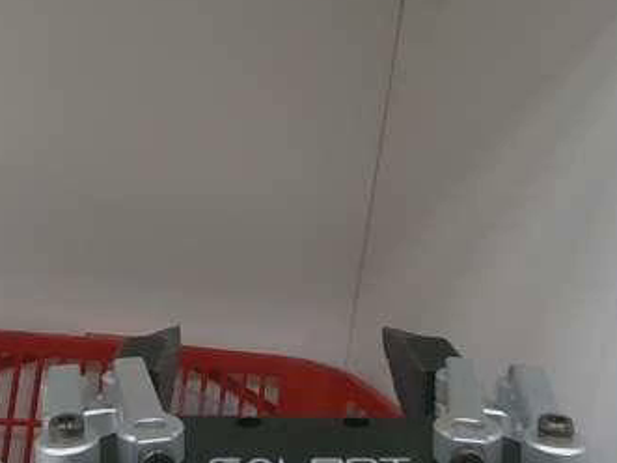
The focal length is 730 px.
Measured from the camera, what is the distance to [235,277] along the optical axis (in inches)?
16.48

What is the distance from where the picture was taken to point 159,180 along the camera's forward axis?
0.399m

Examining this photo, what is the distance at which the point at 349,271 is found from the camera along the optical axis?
1.435 feet

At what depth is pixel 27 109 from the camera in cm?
37.3

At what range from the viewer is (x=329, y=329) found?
437 mm

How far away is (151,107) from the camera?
15.43 inches

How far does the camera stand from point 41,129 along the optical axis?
37.7 cm

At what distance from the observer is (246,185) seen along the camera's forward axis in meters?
0.414

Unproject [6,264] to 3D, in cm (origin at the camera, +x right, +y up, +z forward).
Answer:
(-16.1, -1.8, 38.1)

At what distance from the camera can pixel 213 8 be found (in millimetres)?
394

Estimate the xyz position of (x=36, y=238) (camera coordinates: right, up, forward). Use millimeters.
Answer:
(-146, -4, 384)

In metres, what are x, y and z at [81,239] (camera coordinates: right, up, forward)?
(-0.124, -0.005, 0.391)
